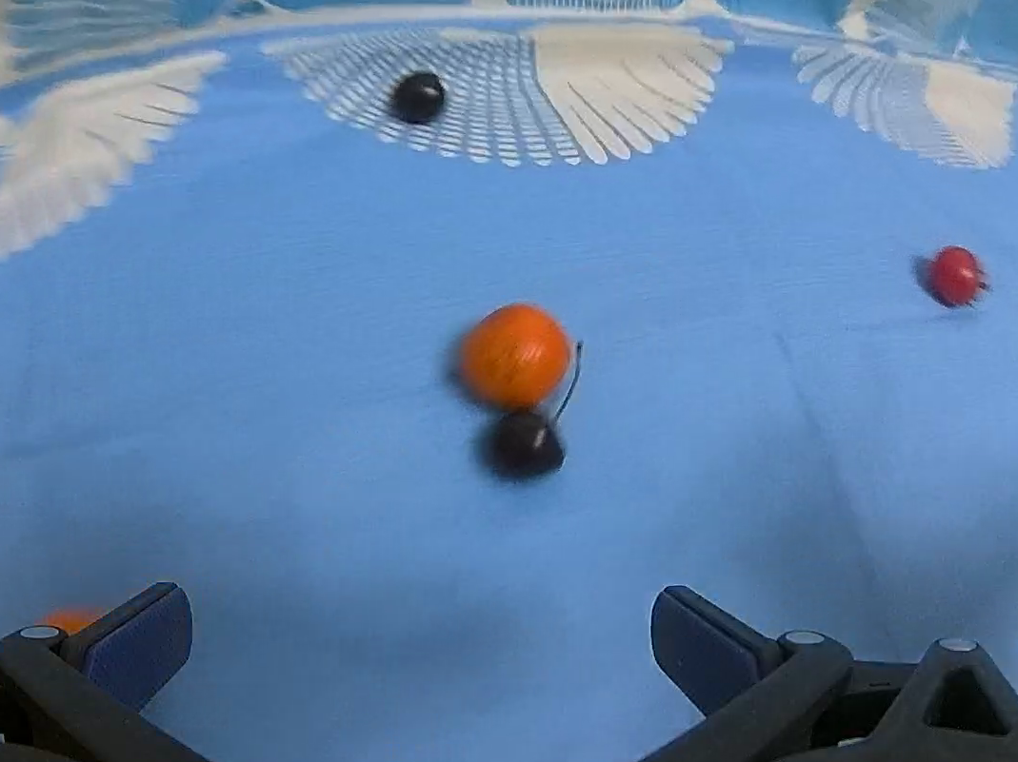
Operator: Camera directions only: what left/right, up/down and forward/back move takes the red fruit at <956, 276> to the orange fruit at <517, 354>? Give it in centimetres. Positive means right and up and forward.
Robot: -24, -5, -4
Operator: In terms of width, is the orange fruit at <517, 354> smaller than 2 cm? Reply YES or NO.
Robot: NO
